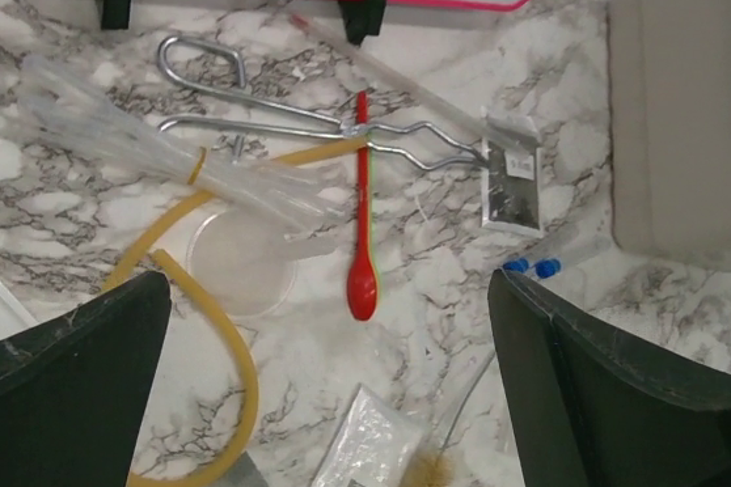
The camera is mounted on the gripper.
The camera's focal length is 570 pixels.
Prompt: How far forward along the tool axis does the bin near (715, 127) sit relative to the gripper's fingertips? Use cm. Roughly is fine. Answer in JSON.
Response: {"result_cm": 23}

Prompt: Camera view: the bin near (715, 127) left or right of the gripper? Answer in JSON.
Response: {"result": "right"}

